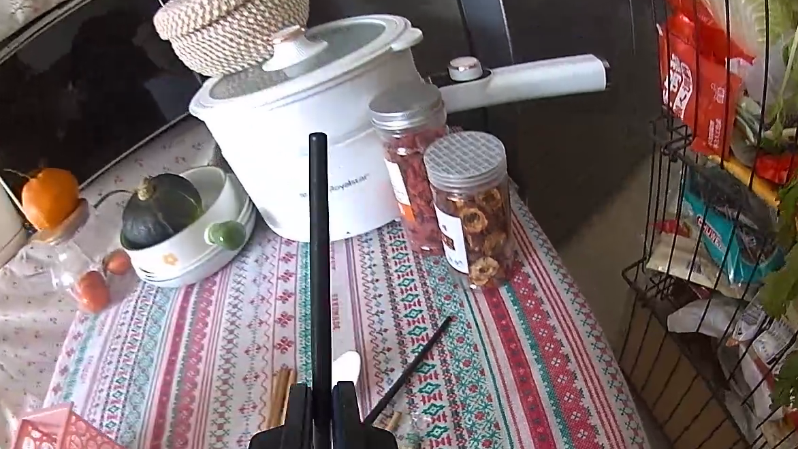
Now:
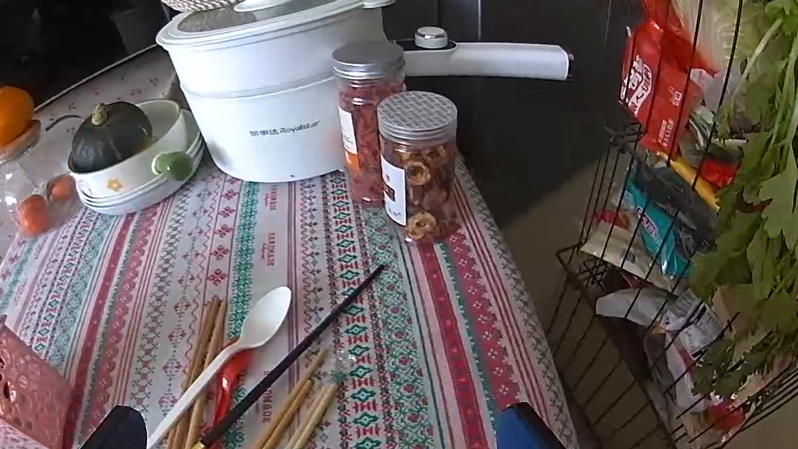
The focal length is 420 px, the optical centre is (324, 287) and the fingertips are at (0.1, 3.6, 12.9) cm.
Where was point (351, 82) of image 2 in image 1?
[393, 133]
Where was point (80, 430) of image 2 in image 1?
out of view
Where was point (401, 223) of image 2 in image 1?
[464, 271]
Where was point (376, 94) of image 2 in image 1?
[420, 141]
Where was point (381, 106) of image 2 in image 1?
[427, 154]
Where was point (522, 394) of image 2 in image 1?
[602, 437]
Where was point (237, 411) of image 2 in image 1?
out of view
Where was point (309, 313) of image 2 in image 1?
[380, 375]
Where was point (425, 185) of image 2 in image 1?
[483, 231]
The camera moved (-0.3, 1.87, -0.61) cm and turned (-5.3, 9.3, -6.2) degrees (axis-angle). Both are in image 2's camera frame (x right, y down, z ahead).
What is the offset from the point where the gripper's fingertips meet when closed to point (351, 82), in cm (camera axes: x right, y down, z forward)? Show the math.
Same point in image 1: (393, 133)
Lens distortion: too large to triangulate
Estimated depth ≈ 29.2 cm
Right of the camera ≈ 2.1 cm
Down from the camera ≈ -15.6 cm
Offset = (right, down, depth) − fingertips = (2.1, -15.6, 29.2) − (0.1, 3.6, 12.9) = (2.0, -19.2, 16.3) cm
Between the fingers? no
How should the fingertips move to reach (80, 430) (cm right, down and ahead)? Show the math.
Same point in image 1: out of view, so can't triangulate
Estimated depth ≈ 28.2 cm
Right of the camera ≈ -19.6 cm
Down from the camera ≈ 11.5 cm
Offset = (right, down, depth) − fingertips = (-19.6, 11.5, 28.2) − (0.1, 3.6, 12.9) = (-19.7, 7.9, 15.3) cm
Between the fingers? no
